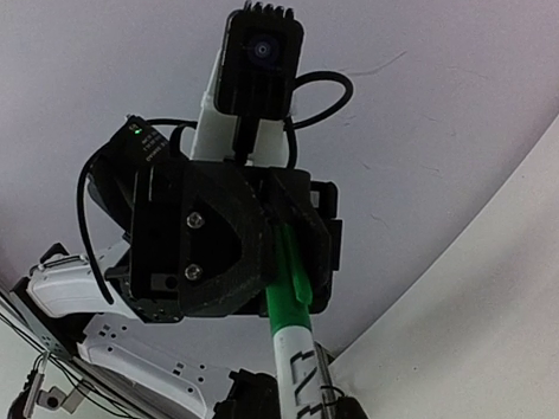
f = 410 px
how about the pen at pixel (296, 361), is it farther than 20 centimetres from the camera -> no
Depth of pixel (553, 296) from the viewer? -> 35.9 centimetres
How much larger is the depth of pixel (246, 84) than that of pixel (252, 247)? -> 6.6 centimetres
In this picture, how far from the camera is pixel (134, 86)? -> 55.2 centimetres
Check which of pixel (355, 393) and pixel (486, 191) is farther from the camera. -> pixel (486, 191)
